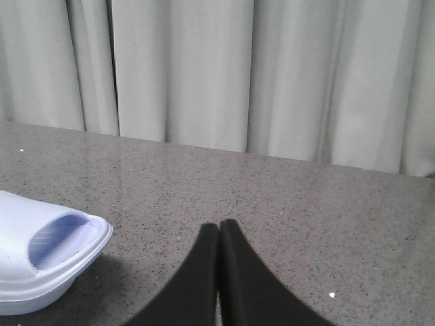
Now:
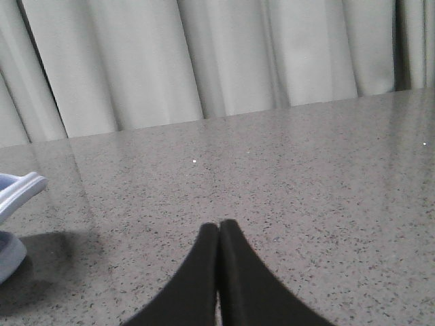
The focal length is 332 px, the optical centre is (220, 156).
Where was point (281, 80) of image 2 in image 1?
[328, 136]
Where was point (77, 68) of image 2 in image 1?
[145, 78]
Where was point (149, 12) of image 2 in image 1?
[223, 47]
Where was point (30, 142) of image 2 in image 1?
[85, 130]
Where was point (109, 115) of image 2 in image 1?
[161, 125]
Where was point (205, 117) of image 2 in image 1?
[247, 152]
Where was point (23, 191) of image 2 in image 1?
[97, 249]
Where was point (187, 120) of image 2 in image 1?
[230, 149]
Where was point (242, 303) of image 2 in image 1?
on the gripper
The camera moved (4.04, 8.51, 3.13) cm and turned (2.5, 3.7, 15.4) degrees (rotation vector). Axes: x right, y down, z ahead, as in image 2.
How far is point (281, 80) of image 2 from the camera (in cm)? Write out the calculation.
Same point in image 1: (328, 136)
Lens distortion: small
Without the rotation = (328, 136) rotated by (-2.5, -3.7, -15.4) degrees = (298, 126)
Shift in y = 126 - 80 = 46 px
Pixels from centre = 126 - 156 = -30 px
Depth = (focal length * move down - pixels from centre * move ahead) / shift = (332 * 8.51 - (-30) * 3.13) / 46 = (2825.32 - (-93.9)) / 46 = 2919.22 / 46 = 63.5 cm
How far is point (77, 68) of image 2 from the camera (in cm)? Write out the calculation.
Same point in image 1: (145, 78)
Lens distortion: small
Without the rotation = (145, 78) rotated by (-2.5, -3.7, -15.4) degrees = (107, 117)
Shift in y = 117 - 68 = 49 px
Pixels from centre = 117 - 156 = -39 px
Depth = (focal length * move down - pixels from centre * move ahead) / shift = (332 * 8.51 - (-39) * 3.13) / 49 = (2825.32 - (-122.07)) / 49 = 2947.39 / 49 = 60.2 cm
